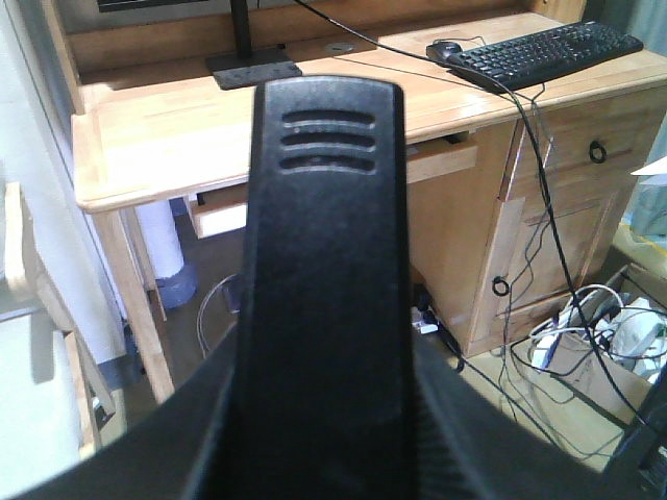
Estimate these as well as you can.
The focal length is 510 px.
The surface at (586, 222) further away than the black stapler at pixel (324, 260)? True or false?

True.

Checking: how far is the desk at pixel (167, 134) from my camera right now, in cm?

86.1cm.

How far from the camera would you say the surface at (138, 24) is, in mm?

1102mm.

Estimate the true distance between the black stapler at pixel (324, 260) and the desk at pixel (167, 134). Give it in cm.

82.2cm.

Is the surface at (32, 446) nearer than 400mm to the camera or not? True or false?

False.

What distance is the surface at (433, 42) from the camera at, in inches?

47.6in.

